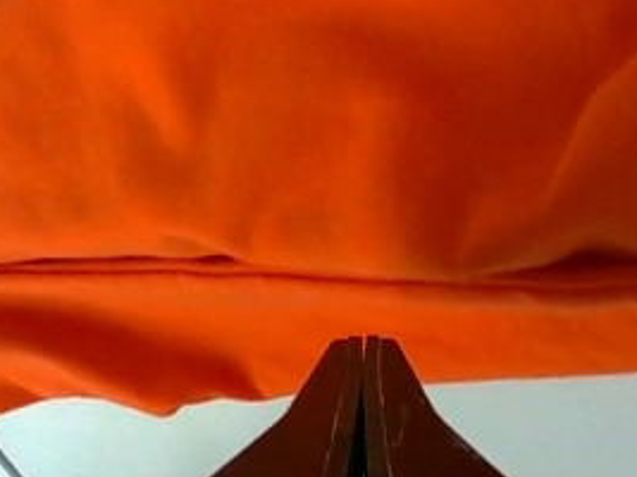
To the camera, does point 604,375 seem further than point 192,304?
No

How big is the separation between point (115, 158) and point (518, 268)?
0.271 feet

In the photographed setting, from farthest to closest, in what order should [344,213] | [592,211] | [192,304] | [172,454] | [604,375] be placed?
1. [172,454]
2. [192,304]
3. [604,375]
4. [344,213]
5. [592,211]

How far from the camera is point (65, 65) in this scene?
0.184m

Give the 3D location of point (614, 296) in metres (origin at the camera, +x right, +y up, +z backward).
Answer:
(0.049, -0.010, -0.153)

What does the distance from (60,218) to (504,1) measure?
108 mm

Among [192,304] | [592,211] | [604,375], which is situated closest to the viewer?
[592,211]

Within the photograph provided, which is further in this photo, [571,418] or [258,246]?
[571,418]

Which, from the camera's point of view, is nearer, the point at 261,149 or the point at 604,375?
the point at 261,149

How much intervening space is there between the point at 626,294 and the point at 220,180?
0.245ft

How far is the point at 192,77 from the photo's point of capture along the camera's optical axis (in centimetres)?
16.9

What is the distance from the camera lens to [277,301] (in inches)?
7.87

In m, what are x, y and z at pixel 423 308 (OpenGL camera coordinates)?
(0.020, -0.013, -0.178)

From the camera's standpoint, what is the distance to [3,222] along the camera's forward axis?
0.692ft

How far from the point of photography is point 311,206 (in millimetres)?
164

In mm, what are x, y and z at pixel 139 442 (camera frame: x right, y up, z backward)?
(-57, -65, -300)

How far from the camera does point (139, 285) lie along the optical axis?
214 mm

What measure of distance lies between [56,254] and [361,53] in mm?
95

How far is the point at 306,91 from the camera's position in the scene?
159 mm

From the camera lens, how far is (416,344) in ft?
0.647

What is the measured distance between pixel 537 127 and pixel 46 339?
15.6cm

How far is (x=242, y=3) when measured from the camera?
0.158 m

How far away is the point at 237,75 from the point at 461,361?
7.8cm
